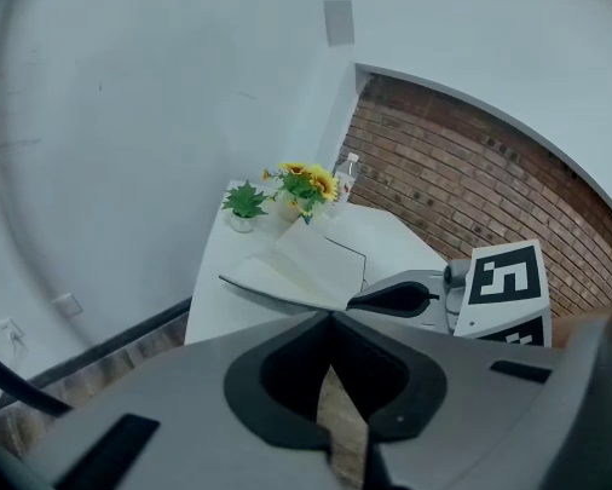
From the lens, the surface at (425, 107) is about 25.0 inches away.
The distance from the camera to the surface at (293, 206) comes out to 18.2 inches.
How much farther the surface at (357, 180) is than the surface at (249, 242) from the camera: 22.9 inches.
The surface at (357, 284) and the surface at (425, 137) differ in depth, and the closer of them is the surface at (357, 284).
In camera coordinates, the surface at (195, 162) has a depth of 23.1 inches.
